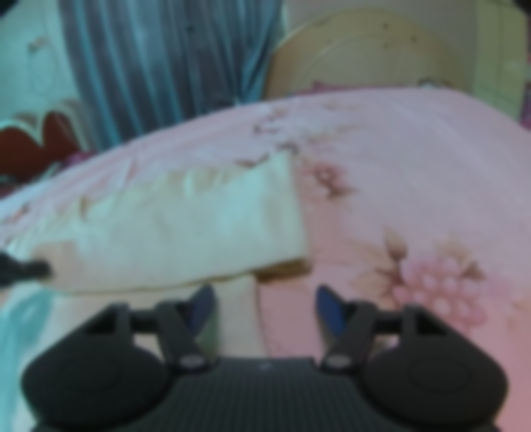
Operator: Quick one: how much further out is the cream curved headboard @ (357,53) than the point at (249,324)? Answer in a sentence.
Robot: Compared with the point at (249,324), the cream curved headboard @ (357,53) is farther from the lens by 1096 mm.
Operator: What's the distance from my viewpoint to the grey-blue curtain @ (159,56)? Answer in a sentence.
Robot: The camera depth at the grey-blue curtain @ (159,56) is 1063 mm.
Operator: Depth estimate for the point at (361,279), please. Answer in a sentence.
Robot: In camera coordinates, the point at (361,279) has a depth of 174 mm.
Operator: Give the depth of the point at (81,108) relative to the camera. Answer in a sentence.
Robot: The distance between the lens and the point at (81,108) is 1131 mm.
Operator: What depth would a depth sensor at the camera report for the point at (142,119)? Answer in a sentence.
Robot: The z-distance from the camera to the point at (142,119) is 1292 mm.
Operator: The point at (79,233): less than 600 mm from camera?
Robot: Yes.
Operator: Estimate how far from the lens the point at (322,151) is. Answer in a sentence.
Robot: Seen from the camera, the point at (322,151) lies at a depth of 311 mm.
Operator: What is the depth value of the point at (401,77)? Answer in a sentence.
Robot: The image puts the point at (401,77) at a depth of 1373 mm.
